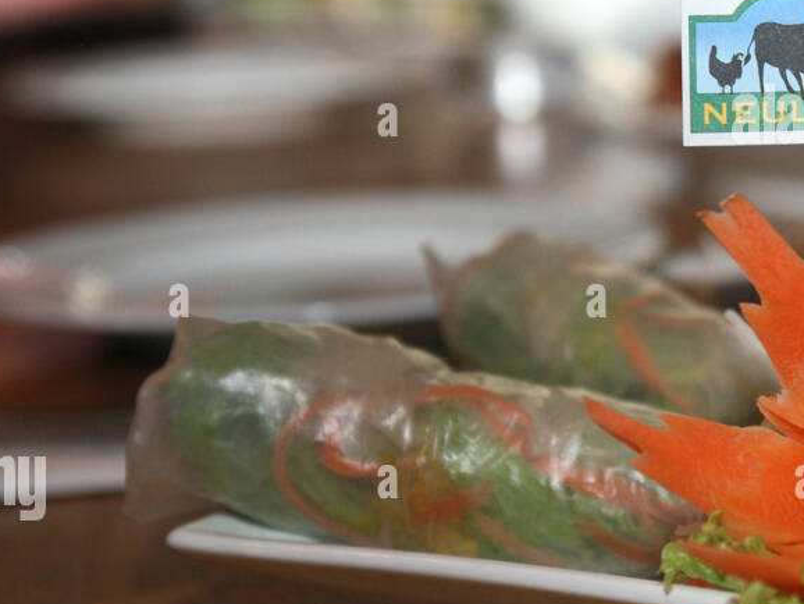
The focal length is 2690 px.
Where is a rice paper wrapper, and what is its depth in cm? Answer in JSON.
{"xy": [388, 450], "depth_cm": 49.6}
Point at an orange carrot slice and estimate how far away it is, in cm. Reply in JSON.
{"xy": [742, 472], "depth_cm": 45.9}
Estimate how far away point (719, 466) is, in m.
0.458
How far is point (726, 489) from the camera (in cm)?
45.7
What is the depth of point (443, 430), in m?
0.495
